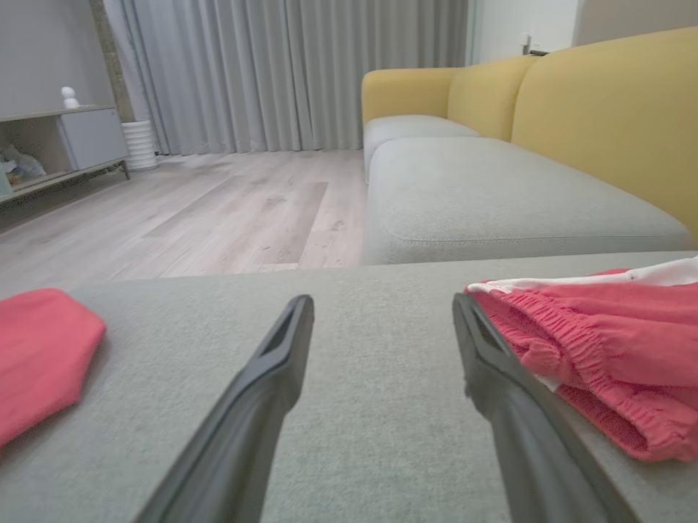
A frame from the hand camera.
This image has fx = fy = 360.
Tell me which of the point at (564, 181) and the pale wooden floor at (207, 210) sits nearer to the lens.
point at (564, 181)

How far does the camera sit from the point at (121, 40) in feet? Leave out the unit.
10.4

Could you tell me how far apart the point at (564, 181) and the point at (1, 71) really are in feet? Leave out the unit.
9.6

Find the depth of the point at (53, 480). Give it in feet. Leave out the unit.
0.6

